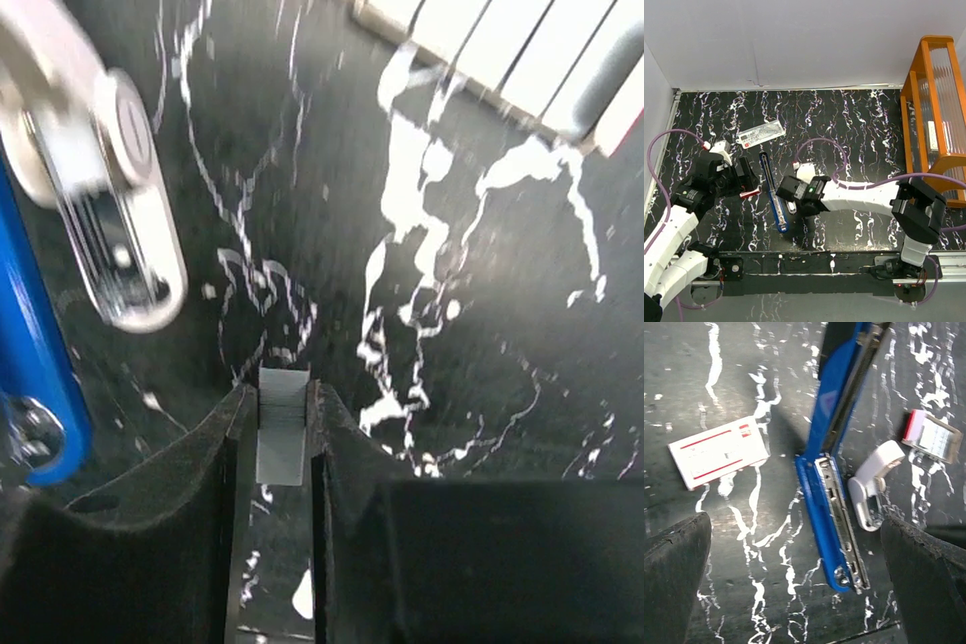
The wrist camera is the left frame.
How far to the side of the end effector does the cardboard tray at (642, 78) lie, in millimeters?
85 millimeters to the right, more or less.
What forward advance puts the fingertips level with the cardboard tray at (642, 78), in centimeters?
Estimated 4.6 centimeters.
